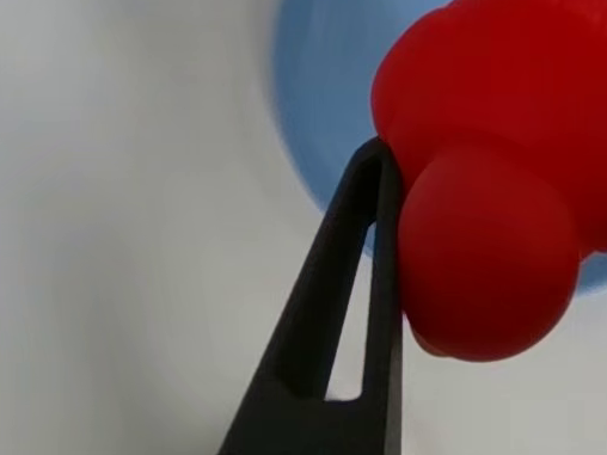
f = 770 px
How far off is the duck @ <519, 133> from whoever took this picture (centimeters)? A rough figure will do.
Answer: Roughly 10 cm.
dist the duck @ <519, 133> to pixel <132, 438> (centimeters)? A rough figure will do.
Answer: Roughly 32 cm.
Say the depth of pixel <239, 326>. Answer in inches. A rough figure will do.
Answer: Roughly 14 in.
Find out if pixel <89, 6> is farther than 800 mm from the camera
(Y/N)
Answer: N.
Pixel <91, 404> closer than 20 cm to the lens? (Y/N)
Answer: N.
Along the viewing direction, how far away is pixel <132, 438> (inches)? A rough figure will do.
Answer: Roughly 15 in.
